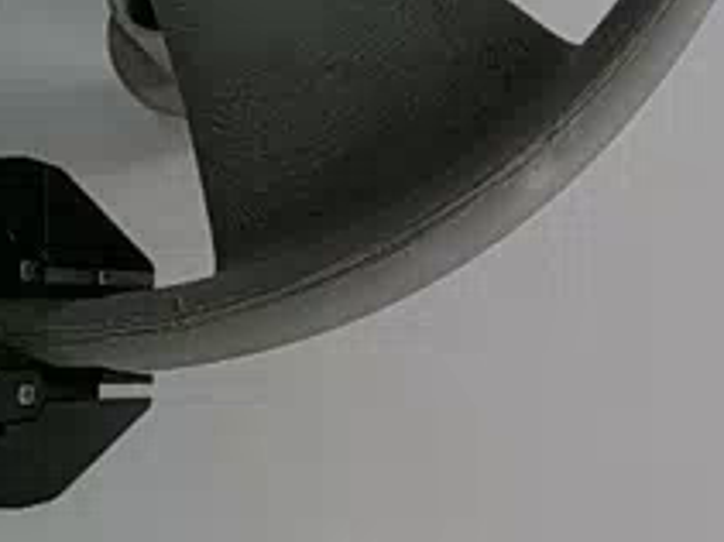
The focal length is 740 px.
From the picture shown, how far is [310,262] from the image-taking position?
13.0cm

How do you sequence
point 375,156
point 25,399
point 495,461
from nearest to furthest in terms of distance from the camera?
point 25,399 < point 375,156 < point 495,461

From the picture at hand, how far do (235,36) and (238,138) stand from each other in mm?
20

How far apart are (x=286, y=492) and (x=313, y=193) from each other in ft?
0.817

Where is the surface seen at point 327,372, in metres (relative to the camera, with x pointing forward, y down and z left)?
(0.372, 0.051, 0.016)

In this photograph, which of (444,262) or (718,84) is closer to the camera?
(444,262)

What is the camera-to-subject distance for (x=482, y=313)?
14.55 inches

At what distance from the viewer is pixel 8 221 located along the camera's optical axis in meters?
0.129

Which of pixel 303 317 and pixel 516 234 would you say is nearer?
pixel 303 317

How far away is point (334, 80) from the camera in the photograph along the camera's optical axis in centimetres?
15.4

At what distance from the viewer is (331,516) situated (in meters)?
0.363

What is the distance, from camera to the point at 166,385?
0.378 m

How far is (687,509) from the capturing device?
1.151 ft

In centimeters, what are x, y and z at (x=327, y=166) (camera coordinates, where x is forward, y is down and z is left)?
(15.3, -2.1, 0.6)

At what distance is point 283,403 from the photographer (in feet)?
1.218

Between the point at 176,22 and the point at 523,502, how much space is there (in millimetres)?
285

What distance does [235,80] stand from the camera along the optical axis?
157 millimetres

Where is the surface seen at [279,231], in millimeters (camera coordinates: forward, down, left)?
(154, -8, 16)

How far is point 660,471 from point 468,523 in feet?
0.332

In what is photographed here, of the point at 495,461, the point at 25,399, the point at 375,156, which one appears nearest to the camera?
the point at 25,399

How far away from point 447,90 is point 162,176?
266 millimetres

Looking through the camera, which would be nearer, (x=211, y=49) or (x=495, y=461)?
(x=211, y=49)

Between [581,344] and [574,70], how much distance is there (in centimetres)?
26.1
